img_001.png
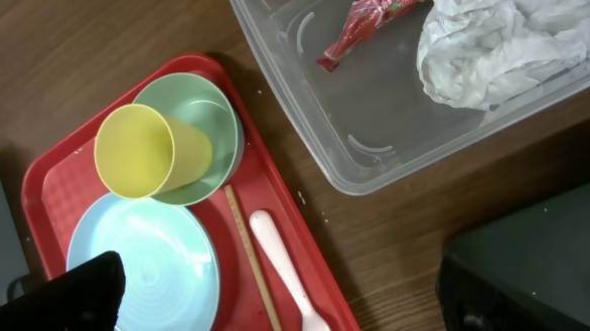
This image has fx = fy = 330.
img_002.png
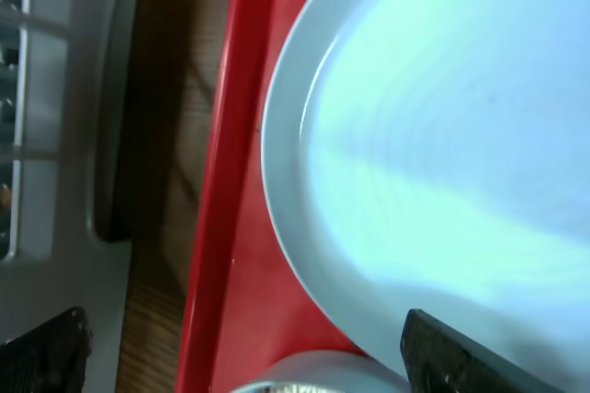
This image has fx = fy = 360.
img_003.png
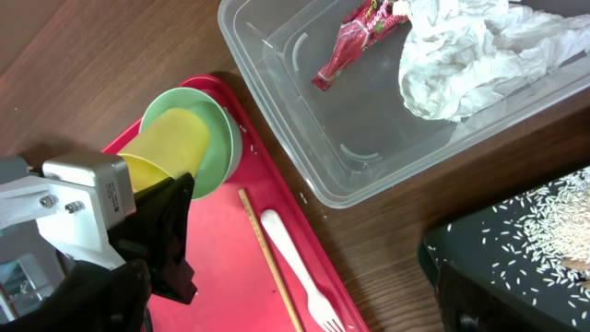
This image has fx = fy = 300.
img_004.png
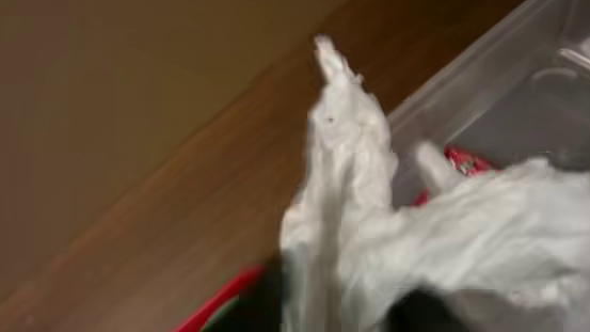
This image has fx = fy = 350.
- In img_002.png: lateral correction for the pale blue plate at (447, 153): right
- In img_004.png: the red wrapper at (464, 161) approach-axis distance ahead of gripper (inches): 9
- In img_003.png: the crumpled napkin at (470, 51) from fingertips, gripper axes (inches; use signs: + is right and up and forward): +6, +2, +8
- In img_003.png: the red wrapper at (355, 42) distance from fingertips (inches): 10
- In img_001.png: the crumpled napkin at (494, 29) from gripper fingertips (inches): 10
